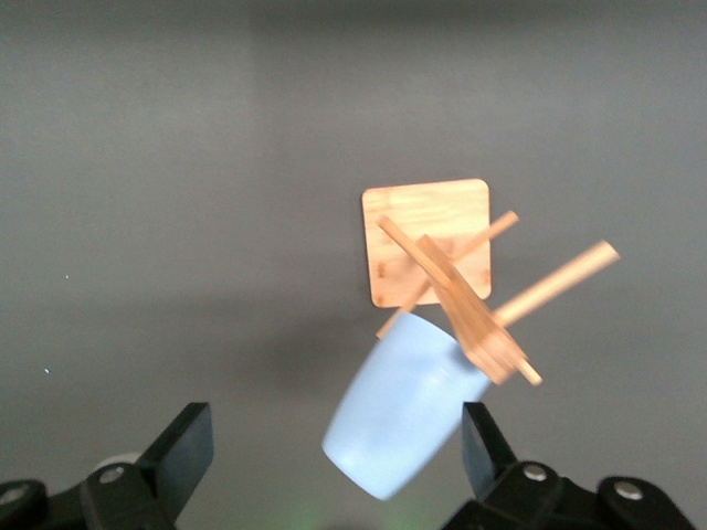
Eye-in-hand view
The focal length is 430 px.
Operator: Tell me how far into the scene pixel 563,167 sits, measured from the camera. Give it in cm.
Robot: Its depth is about 54.5 cm.
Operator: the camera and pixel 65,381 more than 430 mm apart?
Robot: Yes
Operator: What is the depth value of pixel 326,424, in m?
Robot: Maybe 0.636 m.
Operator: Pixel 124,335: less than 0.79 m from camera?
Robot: Yes
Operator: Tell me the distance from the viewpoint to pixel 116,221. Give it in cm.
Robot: About 57.5 cm.
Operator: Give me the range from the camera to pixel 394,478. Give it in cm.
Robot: 27.0 cm, roughly.
